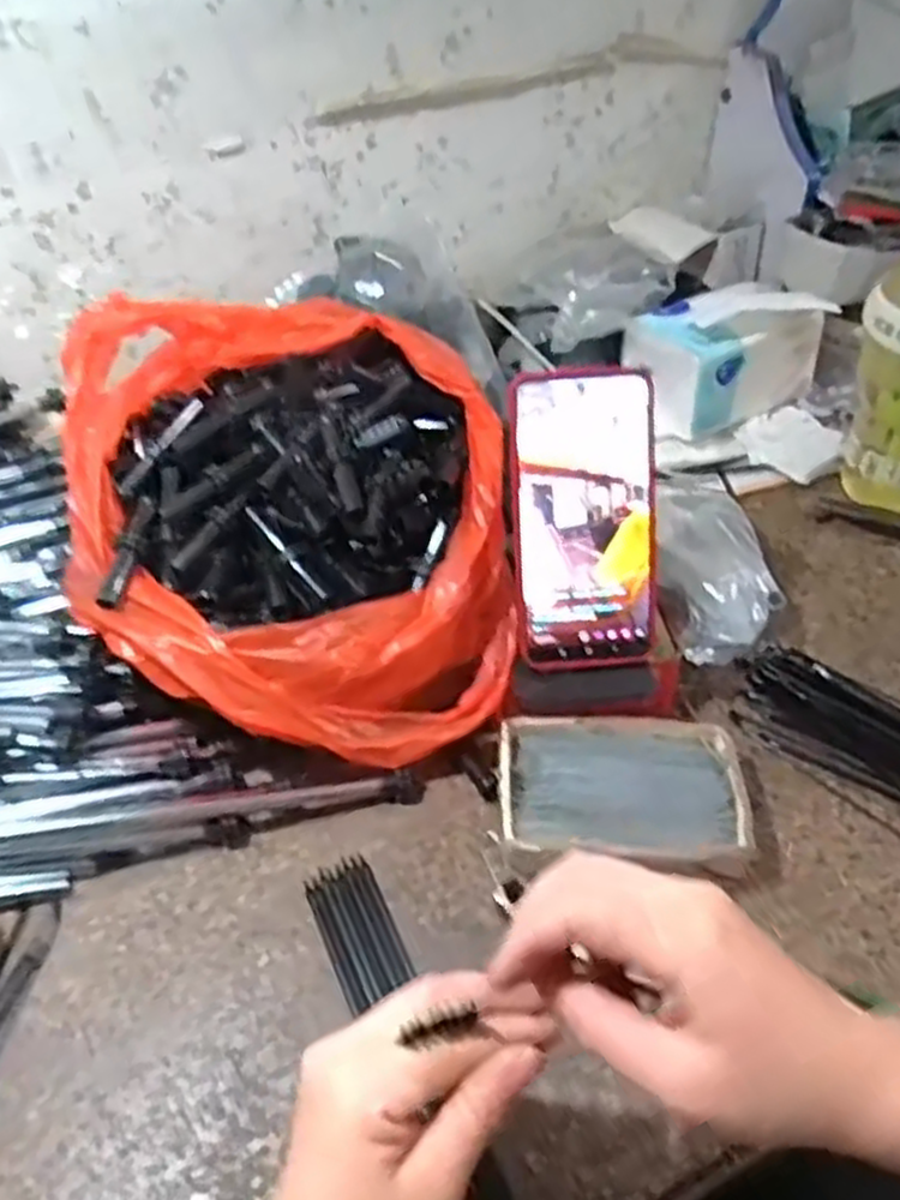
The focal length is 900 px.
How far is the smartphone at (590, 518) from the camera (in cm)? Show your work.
Opposite edges: (585, 367), (583, 668)
Physical size across the line of sight ≈ 16.7 cm
Apparent size = sqrt((585 - 583)^2 + (668 - 367)^2) = 301 px
Depth = focal length * physical size / apparent size = 900 * 16.7 / 301 = 49.9 cm
